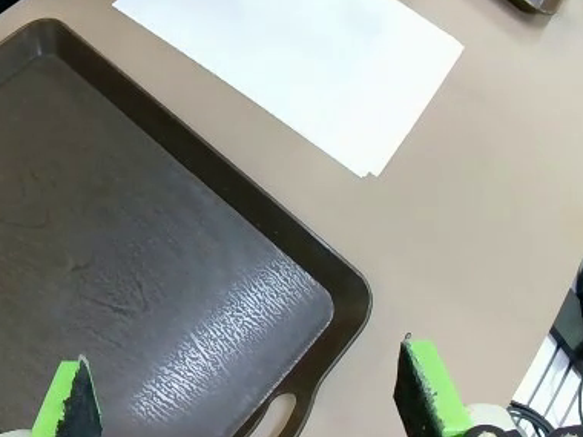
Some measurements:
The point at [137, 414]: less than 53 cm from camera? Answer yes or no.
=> Yes
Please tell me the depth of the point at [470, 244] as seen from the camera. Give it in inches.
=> The point at [470, 244] sits about 19 in away.
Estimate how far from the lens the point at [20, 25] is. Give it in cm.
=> It's about 47 cm away.
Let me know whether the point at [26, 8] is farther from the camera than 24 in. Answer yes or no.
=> No
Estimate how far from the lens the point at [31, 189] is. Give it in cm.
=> I'd say 41 cm.
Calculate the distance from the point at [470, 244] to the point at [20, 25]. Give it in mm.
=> Approximately 477 mm.
